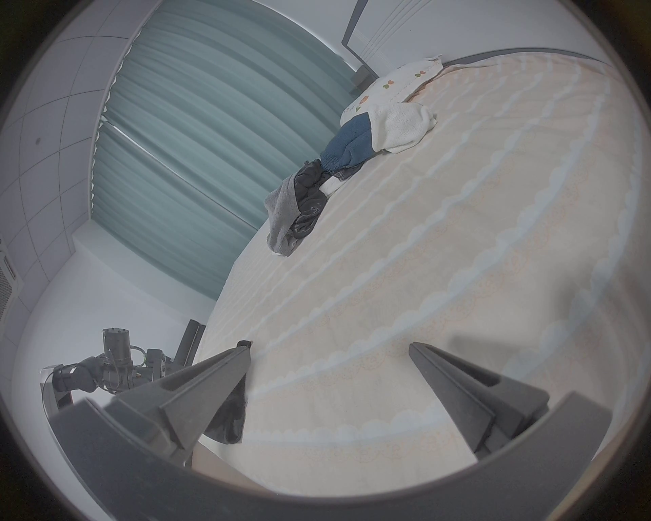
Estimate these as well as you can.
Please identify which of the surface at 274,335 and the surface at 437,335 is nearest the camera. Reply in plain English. When the surface at 274,335 and the surface at 437,335 are compared by distance to the camera, the closer is the surface at 437,335.
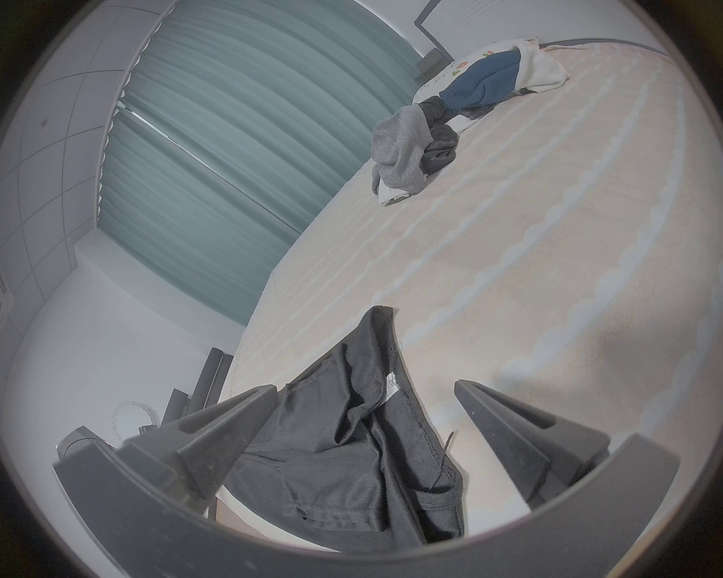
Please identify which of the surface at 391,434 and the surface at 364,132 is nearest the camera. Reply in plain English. When the surface at 391,434 and the surface at 364,132 are compared by distance to the camera, the closer is the surface at 391,434.
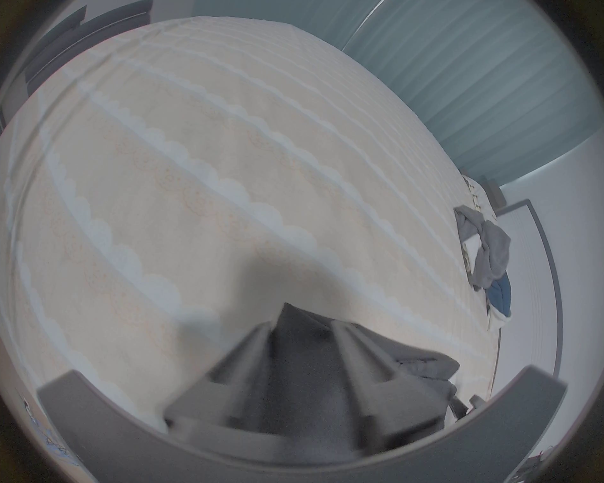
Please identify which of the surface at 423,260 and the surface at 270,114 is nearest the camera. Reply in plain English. When the surface at 423,260 and the surface at 270,114 are compared by distance to the camera, the closer is the surface at 270,114.
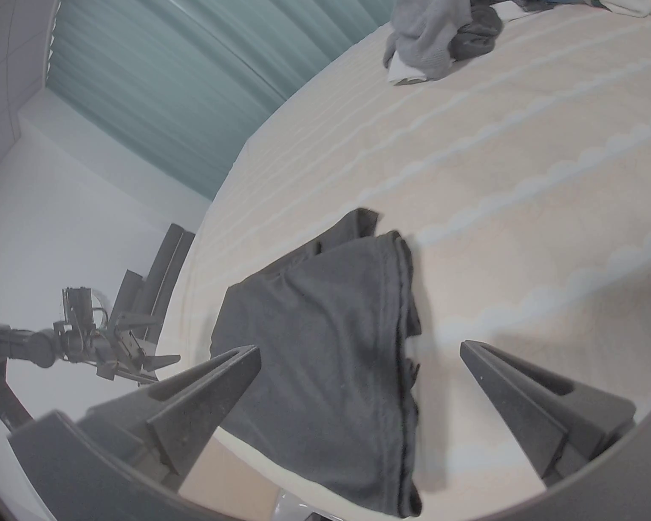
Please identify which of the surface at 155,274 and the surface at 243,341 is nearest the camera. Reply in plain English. When the surface at 155,274 and the surface at 243,341 are compared by distance to the camera, the closer is the surface at 243,341.
